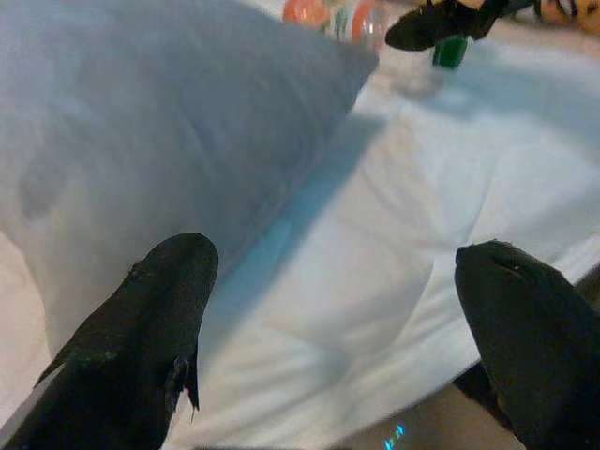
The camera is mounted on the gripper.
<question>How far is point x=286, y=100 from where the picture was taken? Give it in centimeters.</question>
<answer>About 21.9 cm.</answer>
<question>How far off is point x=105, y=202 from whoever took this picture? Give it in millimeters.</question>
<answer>About 174 mm.</answer>
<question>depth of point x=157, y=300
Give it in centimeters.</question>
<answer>About 7.0 cm.</answer>
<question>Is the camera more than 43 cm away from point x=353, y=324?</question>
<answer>No.</answer>
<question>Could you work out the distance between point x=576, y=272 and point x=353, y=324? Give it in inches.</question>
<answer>About 7.7 in.</answer>
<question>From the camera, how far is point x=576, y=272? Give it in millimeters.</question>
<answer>About 324 mm.</answer>
